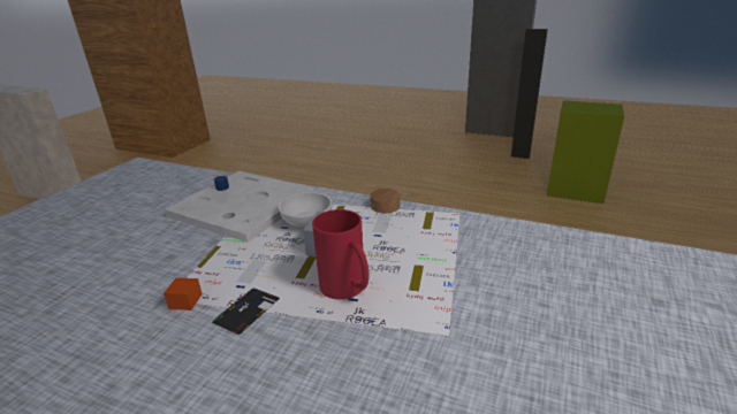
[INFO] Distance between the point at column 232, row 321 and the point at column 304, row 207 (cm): 31.4 centimeters
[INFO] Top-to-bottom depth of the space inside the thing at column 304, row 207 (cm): 3.2 centimeters
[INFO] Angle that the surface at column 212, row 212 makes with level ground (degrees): 0 degrees
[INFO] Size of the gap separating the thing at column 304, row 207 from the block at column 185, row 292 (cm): 19.9 centimeters
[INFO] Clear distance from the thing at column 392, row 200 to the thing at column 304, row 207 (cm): 8.2 centimeters
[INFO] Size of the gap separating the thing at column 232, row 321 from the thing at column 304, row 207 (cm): 16.0 centimeters
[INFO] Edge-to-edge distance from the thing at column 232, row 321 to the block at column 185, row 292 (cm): 4.4 centimeters
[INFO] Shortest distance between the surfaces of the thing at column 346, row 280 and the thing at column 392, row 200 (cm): 19.7 centimeters
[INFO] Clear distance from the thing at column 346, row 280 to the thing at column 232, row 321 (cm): 6.1 centimeters
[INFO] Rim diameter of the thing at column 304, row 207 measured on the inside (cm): 9.3 centimeters
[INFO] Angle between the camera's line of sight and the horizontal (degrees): 28 degrees
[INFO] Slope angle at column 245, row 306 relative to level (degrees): 0 degrees
